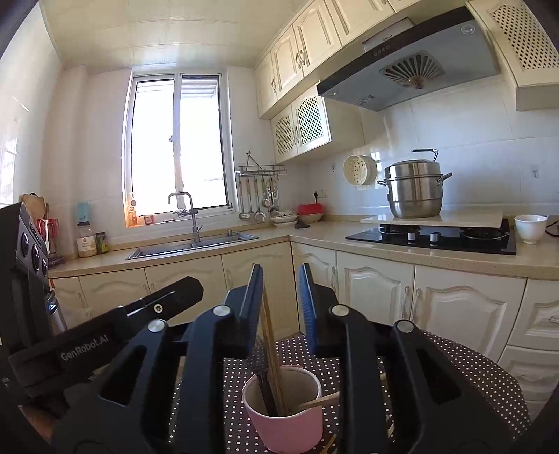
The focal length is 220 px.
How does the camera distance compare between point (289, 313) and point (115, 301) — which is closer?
point (115, 301)

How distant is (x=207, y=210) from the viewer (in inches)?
67.37

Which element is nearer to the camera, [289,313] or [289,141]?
[289,313]

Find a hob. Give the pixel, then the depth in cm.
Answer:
(433, 238), 62.6 cm

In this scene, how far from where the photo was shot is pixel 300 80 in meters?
1.23

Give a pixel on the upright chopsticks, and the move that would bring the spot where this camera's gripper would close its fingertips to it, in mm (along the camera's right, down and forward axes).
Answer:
(269,342), offset (-15, 107, 83)

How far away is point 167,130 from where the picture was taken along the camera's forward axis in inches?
61.74

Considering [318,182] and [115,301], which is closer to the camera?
[115,301]

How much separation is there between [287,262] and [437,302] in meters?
0.93

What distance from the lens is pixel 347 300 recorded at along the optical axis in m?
0.93

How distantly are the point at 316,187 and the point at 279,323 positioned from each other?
4.062ft

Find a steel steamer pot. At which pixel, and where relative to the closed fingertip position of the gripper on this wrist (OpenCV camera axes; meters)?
(413, 190), offset (0.561, -0.141, 0.657)

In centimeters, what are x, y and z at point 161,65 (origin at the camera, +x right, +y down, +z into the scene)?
(-109.5, -137.1, 138.0)

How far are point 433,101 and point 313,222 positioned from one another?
1.34 metres

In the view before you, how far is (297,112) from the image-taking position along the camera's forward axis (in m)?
1.52

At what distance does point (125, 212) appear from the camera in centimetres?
133.7

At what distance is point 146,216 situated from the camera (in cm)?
144.8

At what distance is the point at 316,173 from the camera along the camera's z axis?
1934mm

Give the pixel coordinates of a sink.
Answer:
(192, 246)

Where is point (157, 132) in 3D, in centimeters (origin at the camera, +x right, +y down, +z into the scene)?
(-105.7, -70.6, 152.6)

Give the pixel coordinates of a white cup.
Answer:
[531, 227]

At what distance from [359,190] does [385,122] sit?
54.3cm
